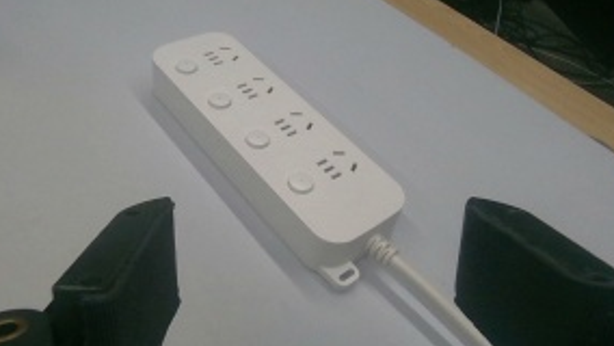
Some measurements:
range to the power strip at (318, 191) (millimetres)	268
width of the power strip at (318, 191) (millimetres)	75
